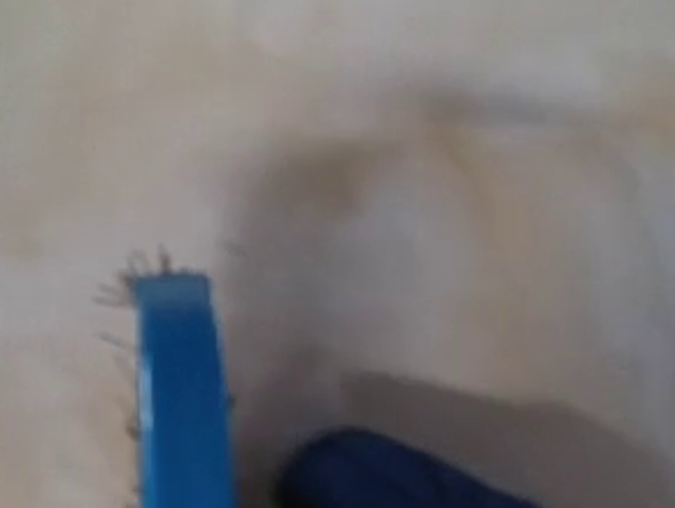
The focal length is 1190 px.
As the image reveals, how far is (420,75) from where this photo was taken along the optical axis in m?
0.177

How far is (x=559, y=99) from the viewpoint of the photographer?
16.4 cm

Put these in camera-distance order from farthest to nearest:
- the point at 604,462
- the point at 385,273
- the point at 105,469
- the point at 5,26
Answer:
1. the point at 5,26
2. the point at 105,469
3. the point at 385,273
4. the point at 604,462

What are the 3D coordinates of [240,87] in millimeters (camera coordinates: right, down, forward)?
(-16, -28, 195)

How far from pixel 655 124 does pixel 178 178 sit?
81mm

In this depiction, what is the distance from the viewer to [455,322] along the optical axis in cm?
16.4

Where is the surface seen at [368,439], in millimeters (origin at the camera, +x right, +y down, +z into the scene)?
(4, 24, 156)

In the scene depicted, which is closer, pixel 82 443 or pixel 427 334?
pixel 427 334

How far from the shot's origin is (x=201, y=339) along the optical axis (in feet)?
0.406

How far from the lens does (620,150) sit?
0.157 m

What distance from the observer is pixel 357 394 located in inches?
6.69

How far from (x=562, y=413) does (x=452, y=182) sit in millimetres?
37

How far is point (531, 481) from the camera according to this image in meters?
0.153

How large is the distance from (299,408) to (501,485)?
0.114 feet

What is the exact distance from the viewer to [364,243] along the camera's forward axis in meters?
0.175

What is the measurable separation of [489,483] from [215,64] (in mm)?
86

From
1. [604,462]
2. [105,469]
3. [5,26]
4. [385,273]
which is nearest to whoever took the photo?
[604,462]

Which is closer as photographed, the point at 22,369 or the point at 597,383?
the point at 597,383

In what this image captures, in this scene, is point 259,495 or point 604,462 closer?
point 604,462

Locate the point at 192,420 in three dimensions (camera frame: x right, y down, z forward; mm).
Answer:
(-14, 16, 115)

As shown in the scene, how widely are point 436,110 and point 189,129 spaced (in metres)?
0.047

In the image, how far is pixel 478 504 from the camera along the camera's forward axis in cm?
14.0
